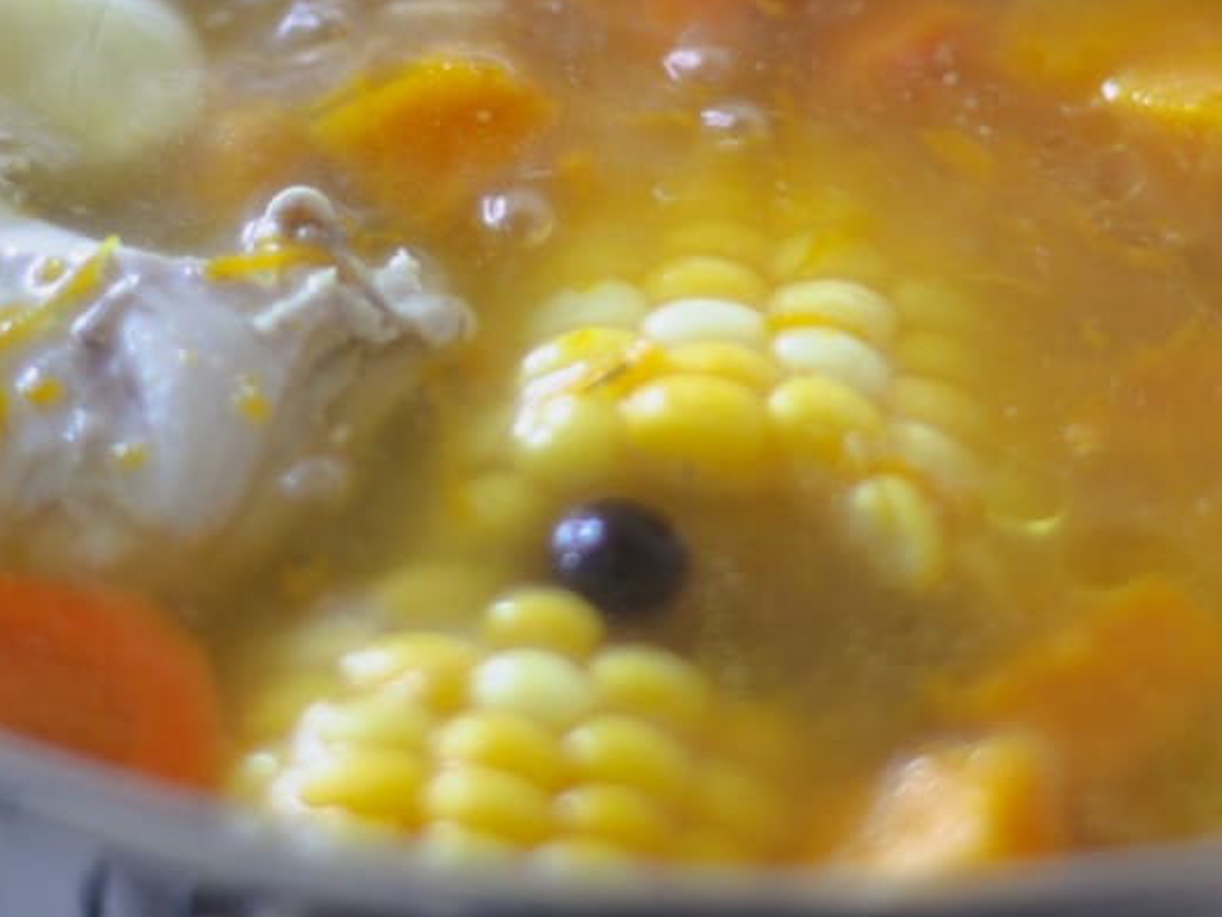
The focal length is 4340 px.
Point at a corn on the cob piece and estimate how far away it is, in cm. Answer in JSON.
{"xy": [524, 745], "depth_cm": 31.5}
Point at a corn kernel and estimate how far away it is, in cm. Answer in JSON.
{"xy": [699, 424], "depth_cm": 33.8}
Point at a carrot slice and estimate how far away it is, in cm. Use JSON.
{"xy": [45, 664], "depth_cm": 32.3}
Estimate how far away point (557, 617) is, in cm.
32.8
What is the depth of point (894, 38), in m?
0.38
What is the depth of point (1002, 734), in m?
0.33
